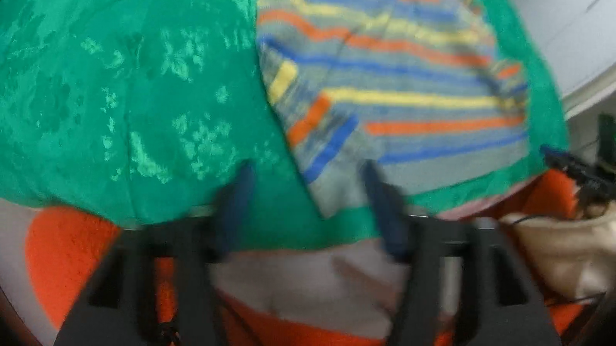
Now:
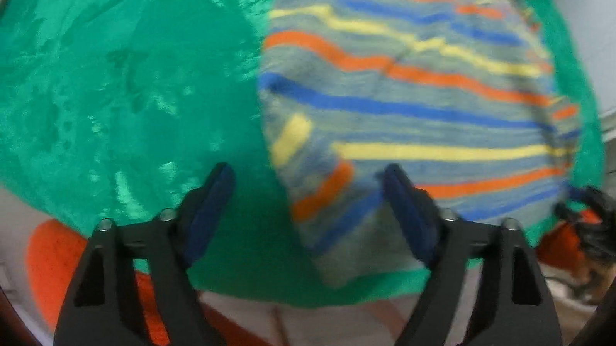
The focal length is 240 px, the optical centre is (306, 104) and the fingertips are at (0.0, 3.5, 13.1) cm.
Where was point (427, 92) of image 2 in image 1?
[380, 54]
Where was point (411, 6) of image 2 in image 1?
out of view
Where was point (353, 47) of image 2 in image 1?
[319, 24]
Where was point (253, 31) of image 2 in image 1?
[245, 15]
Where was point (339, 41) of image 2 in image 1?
[309, 20]
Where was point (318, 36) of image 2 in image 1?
[295, 15]
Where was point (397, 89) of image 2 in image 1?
[355, 52]
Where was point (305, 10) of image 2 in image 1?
out of view
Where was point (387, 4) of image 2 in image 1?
out of view
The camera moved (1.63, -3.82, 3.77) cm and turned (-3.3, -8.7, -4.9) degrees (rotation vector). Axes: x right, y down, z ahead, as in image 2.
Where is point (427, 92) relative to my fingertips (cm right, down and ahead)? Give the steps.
Match in image 1: (380, 54)
Lens distortion: small
With the camera's turn undone = (380, 54) rotated by (3.3, 8.7, 4.9) degrees = (429, 44)
Shift in y = 44 - 92 = -48 px
Pixels from centre = 44 - 104 = -60 px
Depth = (focal length * move down - pixels from centre * move ahead) / shift = (240 * (-3.82) - (-60) * 3.77) / (-48) = (-916.8 - (-226.2)) / (-48) = -690.6 / (-48) = 14.4 cm
Right of the camera: about 8.0 cm
Down from the camera: about -0.8 cm
Offset = (right, down, depth) - fingertips = (8.0, -0.8, 14.4) - (0.0, 3.5, 13.1) = (8.0, -4.3, 1.3) cm
If I closed now, would that point be between the fingertips? no
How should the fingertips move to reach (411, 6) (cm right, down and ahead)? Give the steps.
Match in image 1: out of view, so can't triangulate
Estimated depth: about 16.1 cm
Right of the camera: about 8.1 cm
Down from the camera: about -7.5 cm
Offset = (right, down, depth) - fingertips = (8.1, -7.5, 16.1) - (0.0, 3.5, 13.1) = (8.1, -11.0, 3.0) cm
If I closed now, would that point be between the fingertips? no
